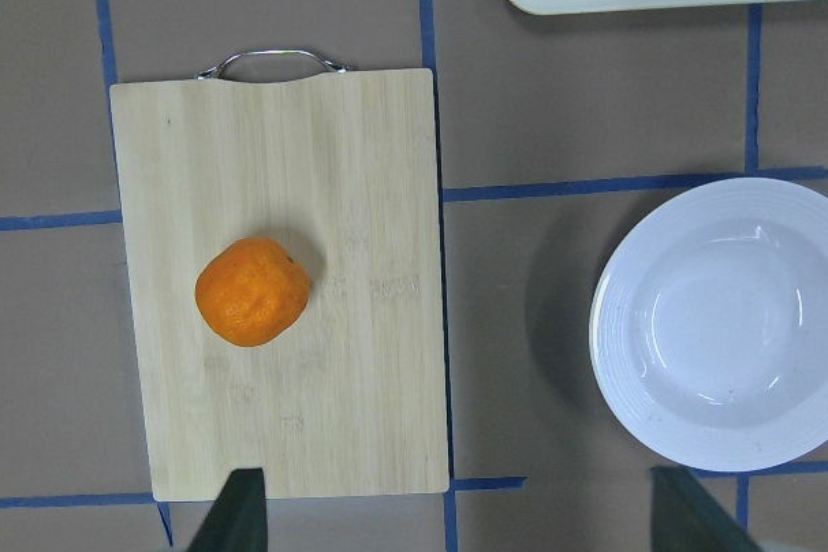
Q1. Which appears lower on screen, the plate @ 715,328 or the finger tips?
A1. the finger tips

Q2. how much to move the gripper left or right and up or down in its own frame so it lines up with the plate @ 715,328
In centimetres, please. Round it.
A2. right: 23 and down: 4

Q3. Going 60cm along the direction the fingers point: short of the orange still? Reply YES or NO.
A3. NO

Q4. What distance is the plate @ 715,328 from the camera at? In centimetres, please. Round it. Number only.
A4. 50

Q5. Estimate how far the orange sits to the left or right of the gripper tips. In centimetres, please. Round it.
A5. left: 11

